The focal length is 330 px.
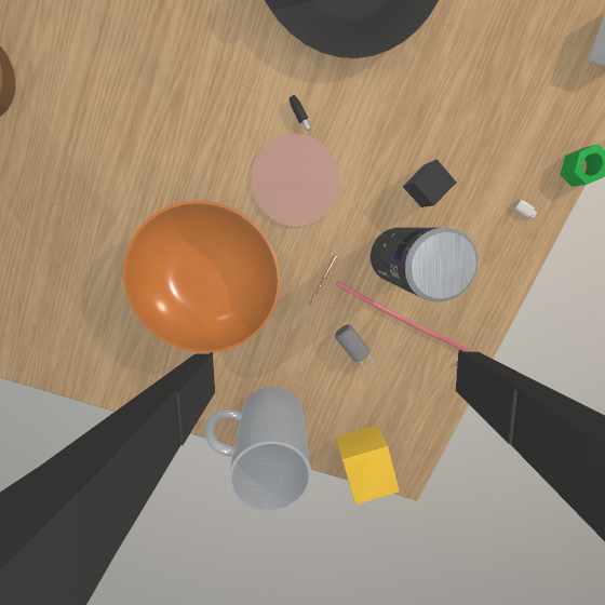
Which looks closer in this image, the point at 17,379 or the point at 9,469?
the point at 17,379

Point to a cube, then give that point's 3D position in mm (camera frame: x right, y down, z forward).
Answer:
(429, 184), at (137, -128, 361)

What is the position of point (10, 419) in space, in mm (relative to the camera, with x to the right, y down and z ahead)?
(-1011, 405, 1156)

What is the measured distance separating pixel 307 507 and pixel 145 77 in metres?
1.443

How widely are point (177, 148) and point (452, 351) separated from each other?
0.416 meters

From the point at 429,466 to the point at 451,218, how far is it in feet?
1.133

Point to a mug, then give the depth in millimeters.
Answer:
(267, 465), 406 millimeters

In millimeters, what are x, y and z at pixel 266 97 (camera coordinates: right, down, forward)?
(-39, -222, 362)

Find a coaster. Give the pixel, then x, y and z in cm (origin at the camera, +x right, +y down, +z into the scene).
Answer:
(295, 179), at (-0.8, -13.9, 37.9)

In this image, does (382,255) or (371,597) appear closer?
(382,255)

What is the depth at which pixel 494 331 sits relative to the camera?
1.450 feet

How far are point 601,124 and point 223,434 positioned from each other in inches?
23.67

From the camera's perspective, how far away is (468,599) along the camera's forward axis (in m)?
1.495

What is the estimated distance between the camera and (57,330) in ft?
1.311

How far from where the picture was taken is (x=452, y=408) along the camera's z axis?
46.3 cm

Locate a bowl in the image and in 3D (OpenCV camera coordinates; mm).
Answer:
(201, 277), at (-119, -30, 395)

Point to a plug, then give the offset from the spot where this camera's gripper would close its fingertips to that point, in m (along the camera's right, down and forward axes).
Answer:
(352, 344), offset (0.050, 0.026, 0.287)

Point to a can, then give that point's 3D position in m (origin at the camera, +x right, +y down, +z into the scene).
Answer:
(426, 260), at (0.107, -0.036, 0.289)

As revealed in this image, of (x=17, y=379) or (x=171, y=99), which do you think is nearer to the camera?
(x=171, y=99)

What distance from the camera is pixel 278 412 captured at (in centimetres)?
37.8

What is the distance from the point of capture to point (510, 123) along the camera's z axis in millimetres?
386

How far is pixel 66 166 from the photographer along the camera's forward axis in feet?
1.188

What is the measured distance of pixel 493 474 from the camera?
1.357 meters
